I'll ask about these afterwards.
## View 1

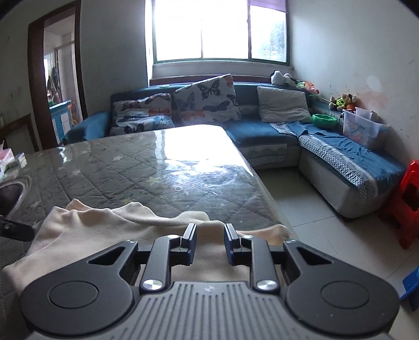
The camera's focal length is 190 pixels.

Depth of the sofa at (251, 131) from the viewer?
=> ~5.2 ft
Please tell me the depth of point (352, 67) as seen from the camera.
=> ~4.4 ft
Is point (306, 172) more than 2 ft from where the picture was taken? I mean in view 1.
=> yep
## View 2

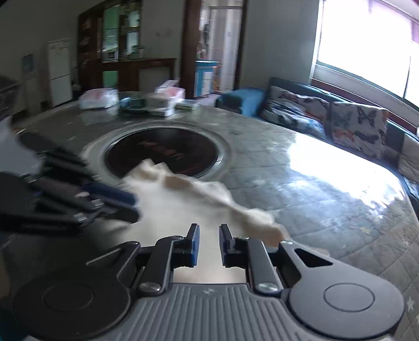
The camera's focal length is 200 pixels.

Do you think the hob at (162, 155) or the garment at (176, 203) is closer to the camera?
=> the garment
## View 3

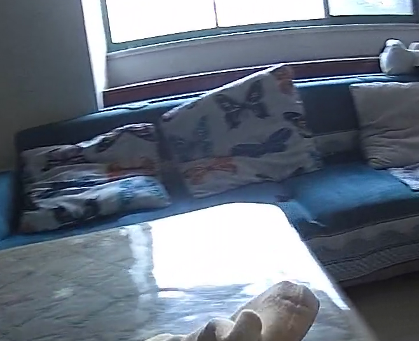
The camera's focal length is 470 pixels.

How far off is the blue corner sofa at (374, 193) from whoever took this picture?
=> ~5.3 ft
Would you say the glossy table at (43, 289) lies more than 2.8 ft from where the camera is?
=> nope
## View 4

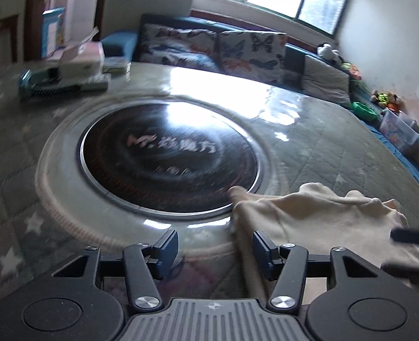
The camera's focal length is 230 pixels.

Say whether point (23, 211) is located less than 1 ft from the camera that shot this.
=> yep
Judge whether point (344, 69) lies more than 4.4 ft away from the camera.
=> yep
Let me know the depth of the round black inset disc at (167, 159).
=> ~0.9 ft
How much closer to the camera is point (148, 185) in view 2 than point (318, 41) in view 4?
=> 7.5 ft
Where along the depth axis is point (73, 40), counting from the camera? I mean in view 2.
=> ~9.7 ft
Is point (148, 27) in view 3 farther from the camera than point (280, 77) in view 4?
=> yep
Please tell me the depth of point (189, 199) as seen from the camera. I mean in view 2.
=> ~0.8 ft
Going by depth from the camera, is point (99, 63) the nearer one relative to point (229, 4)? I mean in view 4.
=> yep
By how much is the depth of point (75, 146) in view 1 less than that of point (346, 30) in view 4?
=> 6.1 ft
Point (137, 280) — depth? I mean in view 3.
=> ~1.6 ft
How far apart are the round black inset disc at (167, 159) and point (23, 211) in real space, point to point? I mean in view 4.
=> ~0.6 ft
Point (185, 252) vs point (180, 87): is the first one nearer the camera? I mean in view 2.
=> yep
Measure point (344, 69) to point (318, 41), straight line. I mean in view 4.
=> ~2.4 ft
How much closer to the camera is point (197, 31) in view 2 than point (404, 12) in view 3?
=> 2.3 ft
